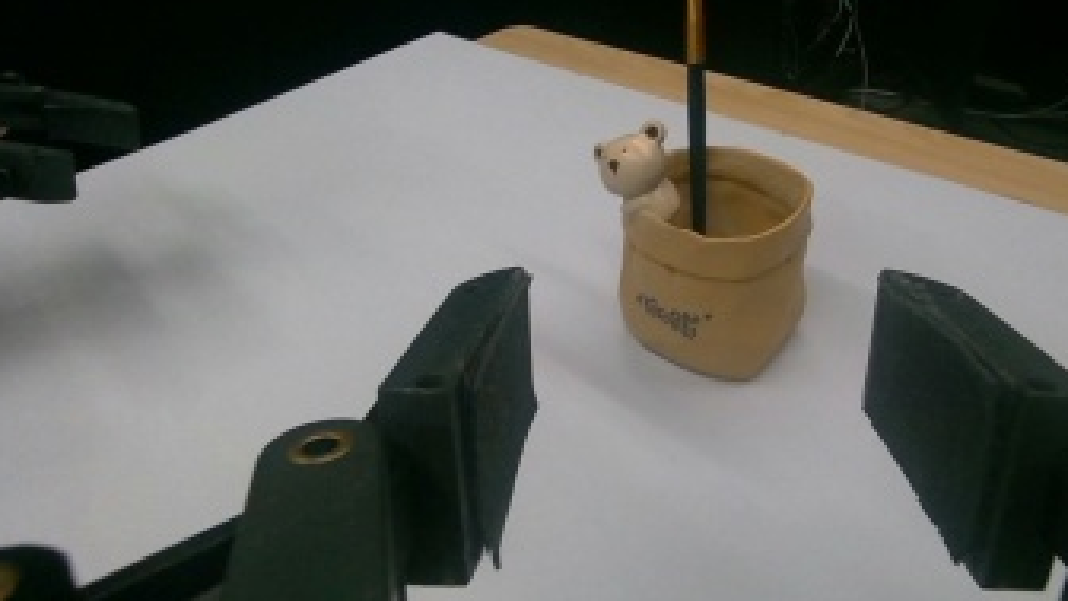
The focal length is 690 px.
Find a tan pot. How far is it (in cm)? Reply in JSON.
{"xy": [710, 287], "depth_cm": 27.1}
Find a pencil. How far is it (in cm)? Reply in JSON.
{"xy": [694, 46], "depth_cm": 28.6}
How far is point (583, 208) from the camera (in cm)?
42.4
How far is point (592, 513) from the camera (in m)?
0.262
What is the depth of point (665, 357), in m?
0.313
